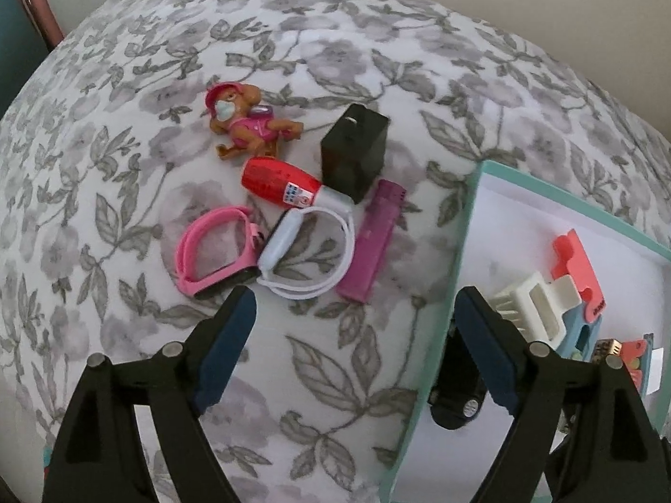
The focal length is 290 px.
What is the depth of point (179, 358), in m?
0.07
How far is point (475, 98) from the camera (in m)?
0.23
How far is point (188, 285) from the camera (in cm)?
15.2
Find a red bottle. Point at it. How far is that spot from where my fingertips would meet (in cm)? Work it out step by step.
Where the fingertips would meet: at (352, 288), depth ≈ 13.1 cm
Red bottle: at (273, 180), depth ≈ 17.7 cm
Forward = object depth - fingertip depth = 17.7 - 13.1 = 4.6 cm
Right of the fingertips ≈ -4.9 cm
Down from the fingertips ≈ -5.5 cm
Straight-line distance = √(forward² + right² + down²) = √(4.6² + (-4.9)² + (-5.5)²) = 8.7 cm
